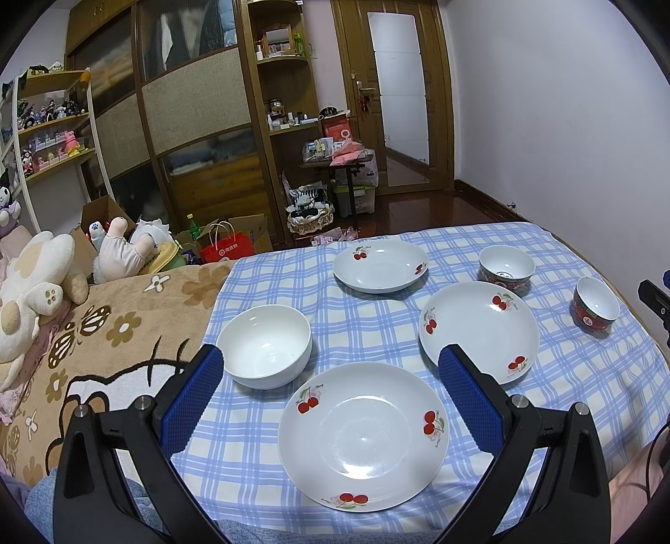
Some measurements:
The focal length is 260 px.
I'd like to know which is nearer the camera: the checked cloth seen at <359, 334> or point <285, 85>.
That would be the checked cloth seen at <359, 334>.
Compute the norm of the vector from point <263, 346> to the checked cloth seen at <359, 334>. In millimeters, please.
Roughly 149 mm.
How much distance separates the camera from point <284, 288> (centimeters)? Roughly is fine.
Depth: 50 cm.
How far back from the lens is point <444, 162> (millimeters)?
Close to 2003 mm.
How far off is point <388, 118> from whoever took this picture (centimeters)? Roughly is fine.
180 cm or so.
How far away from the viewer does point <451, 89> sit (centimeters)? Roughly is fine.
Approximately 162 cm.
